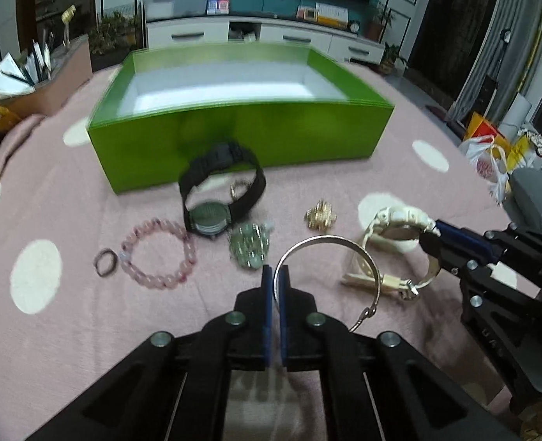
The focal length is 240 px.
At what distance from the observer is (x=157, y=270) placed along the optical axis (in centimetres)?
15.1

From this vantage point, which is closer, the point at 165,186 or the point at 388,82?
the point at 165,186

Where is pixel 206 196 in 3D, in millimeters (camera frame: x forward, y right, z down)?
(196, -54, -20)

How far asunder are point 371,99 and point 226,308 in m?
0.25

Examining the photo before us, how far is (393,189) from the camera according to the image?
0.769 ft

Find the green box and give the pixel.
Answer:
(236, 135)

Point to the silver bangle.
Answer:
[328,260]

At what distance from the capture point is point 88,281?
5.29 inches

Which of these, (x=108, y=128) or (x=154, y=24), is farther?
(x=154, y=24)

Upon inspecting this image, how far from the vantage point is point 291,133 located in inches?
7.61

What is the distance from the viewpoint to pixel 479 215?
0.781ft

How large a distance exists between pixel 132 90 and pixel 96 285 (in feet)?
0.83

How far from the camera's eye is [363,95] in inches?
9.33

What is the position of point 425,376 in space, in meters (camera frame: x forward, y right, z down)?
(0.044, 0.042, 0.043)

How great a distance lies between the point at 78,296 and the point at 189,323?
0.293 feet

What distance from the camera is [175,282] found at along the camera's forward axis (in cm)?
14.8

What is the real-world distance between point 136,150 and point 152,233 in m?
0.06

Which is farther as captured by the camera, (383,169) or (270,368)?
(383,169)

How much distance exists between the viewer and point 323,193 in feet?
0.71
